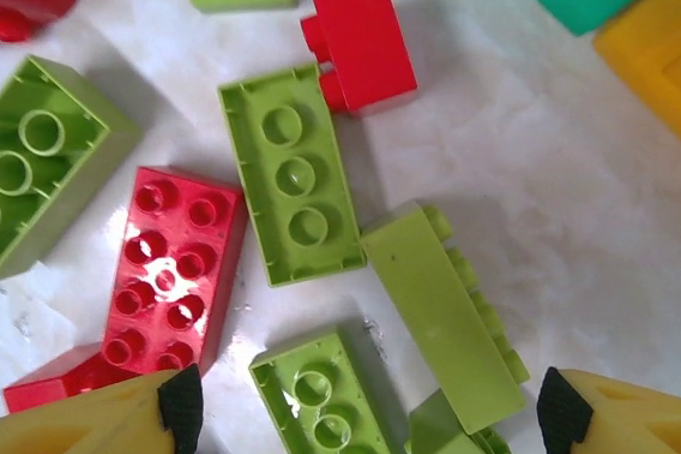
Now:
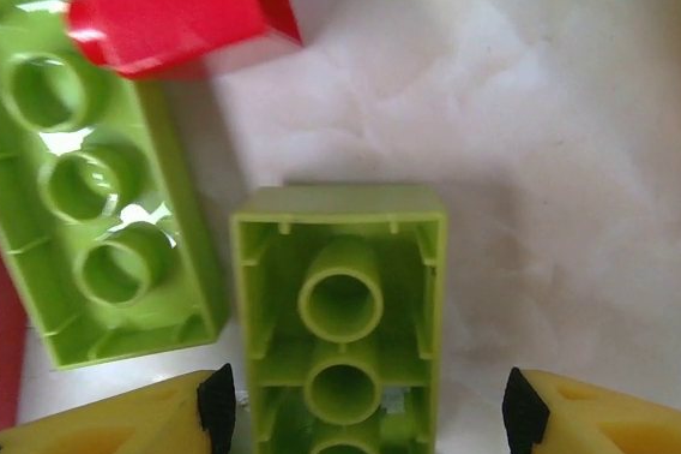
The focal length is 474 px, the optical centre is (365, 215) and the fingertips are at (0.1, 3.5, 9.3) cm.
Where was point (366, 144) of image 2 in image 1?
[446, 154]
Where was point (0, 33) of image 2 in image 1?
[260, 96]
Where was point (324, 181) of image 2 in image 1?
[423, 176]
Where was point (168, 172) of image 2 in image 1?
[342, 170]
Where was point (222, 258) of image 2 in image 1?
[361, 226]
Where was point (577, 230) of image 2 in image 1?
[574, 201]
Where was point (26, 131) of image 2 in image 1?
[267, 146]
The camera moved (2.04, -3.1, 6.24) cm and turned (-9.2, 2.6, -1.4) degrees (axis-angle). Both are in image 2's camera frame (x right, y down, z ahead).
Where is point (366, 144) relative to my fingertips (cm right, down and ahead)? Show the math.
Same point in image 1: (446, 154)
Lens distortion: small
With the camera's turn undone = (446, 154) rotated by (9.2, -2.6, 1.4) degrees = (429, 77)
Disparity in y = 77 - 144 = -67 px
Pixels from centre = 77 - 215 = -138 px
Depth = (focal length × move down - pixels from centre × move ahead) / disparity = (474 × (-3.1) - (-138) × 6.24) / (-67) = (-1469.4 - (-861.12)) / (-67) = -608.28 / (-67) = 9.1 cm
Right of the camera = (x - centre x) × depth / focal length = (366 - 365) × 9.1 / 474 = 0.0 cm
Down from the camera = (y - centre y) × depth / focal length = (144 - 215) × 9.1 / 474 = -1.4 cm
From the fingertips = (right, down, depth) - fingertips = (0.0, -1.4, 9.1) - (0.1, 3.5, 9.3) = (-0.1, -4.9, -0.2) cm
Would closing now pinch that exact spot? no
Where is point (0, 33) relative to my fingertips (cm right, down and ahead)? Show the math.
Same point in image 1: (260, 96)
Lens distortion: small
With the camera's turn undone = (260, 96) rotated by (9.2, -2.6, 1.4) degrees = (235, 6)
Disparity in x = 235 - 0 = 235 px
Pixels from centre = 235 - 365 = -130 px
Depth = (focal length × move right - pixels from centre × move ahead) / disparity = (474 × 2.04 - (-130) × 6.24) / 235 = (966.96 - (-811.2)) / 235 = 1778.16 / 235 = 7.6 cm
Right of the camera = (x - centre x) × depth / focal length = (0 - 365) × 7.6 / 474 = -5.9 cm
Down from the camera = (y - centre y) × depth / focal length = (33 - 215) × 7.6 / 474 = -2.9 cm
From the fingertips = (right, down, depth) - fingertips = (-5.9, -2.9, 7.6) - (0.1, 3.5, 9.3) = (-6.0, -6.4, -1.7) cm
Would closing now pinch that exact spot? no
